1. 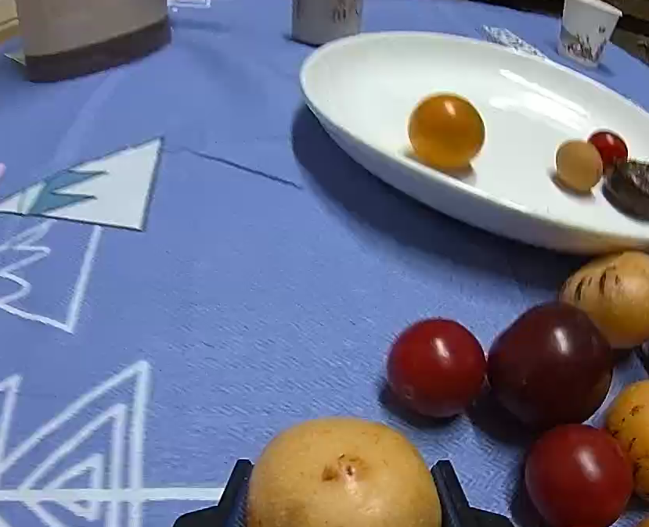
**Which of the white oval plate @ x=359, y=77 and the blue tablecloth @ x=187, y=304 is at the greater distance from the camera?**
the white oval plate

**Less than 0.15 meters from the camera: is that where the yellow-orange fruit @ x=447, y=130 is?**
no

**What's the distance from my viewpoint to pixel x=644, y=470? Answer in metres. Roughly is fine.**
0.11 meters

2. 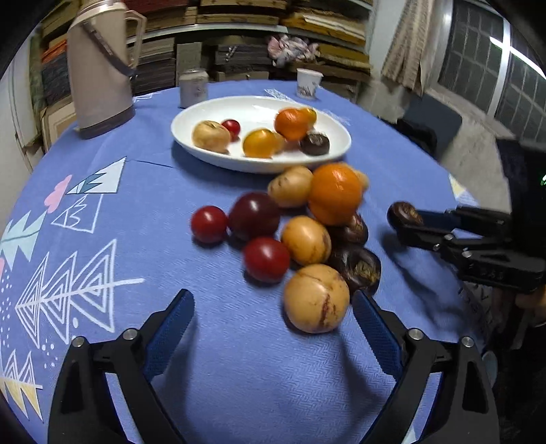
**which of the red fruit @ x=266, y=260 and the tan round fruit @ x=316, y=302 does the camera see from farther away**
the red fruit

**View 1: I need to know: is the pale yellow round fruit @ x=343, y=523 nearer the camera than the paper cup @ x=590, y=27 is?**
yes

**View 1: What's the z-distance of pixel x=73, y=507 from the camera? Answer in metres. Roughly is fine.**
0.11 meters

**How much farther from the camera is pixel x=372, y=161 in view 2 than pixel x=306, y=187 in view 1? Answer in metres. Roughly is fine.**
0.06 meters

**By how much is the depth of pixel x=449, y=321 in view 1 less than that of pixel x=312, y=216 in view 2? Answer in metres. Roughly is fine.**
0.06 meters

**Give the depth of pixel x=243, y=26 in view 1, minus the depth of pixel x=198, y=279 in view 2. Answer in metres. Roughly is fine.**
0.32 meters

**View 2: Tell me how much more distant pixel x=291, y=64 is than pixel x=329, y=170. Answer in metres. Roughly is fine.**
0.92 meters

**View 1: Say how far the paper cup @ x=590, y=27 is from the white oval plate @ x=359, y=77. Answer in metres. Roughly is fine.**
0.35 meters

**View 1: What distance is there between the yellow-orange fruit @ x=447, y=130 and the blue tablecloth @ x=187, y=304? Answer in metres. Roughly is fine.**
0.14 meters

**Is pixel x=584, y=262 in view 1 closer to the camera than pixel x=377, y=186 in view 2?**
yes

